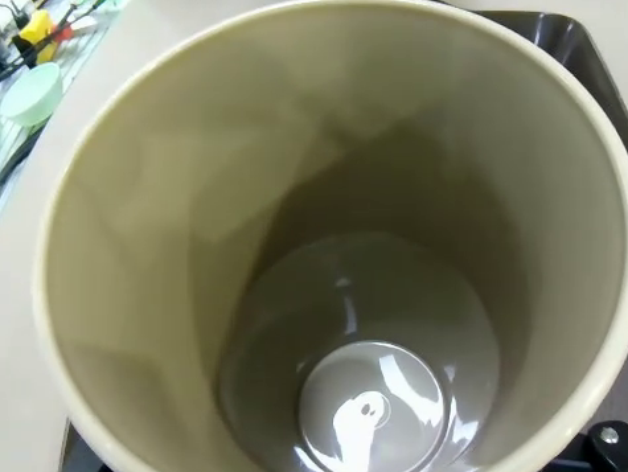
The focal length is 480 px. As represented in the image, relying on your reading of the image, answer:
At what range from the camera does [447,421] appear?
141 millimetres

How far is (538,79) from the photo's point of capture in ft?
0.291

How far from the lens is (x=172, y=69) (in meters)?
0.108

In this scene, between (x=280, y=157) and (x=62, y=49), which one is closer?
(x=280, y=157)

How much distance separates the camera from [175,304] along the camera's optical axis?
12.8 cm

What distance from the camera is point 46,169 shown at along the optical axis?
341 mm

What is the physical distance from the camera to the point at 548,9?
12.83 inches

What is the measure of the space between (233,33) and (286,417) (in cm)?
11.8

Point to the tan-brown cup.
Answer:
(349, 249)

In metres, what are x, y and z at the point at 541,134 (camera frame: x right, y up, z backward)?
(0.049, 0.022, -0.095)

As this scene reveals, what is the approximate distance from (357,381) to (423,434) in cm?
2.8

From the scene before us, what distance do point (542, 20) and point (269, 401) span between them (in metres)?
0.299

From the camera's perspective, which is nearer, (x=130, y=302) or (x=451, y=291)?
(x=130, y=302)

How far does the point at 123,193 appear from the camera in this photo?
0.355 ft

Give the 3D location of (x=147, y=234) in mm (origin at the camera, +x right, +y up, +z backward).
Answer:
(-42, 0, -117)

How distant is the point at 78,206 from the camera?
96 mm

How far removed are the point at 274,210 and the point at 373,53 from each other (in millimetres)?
58

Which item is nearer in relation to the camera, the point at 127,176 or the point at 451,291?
the point at 127,176
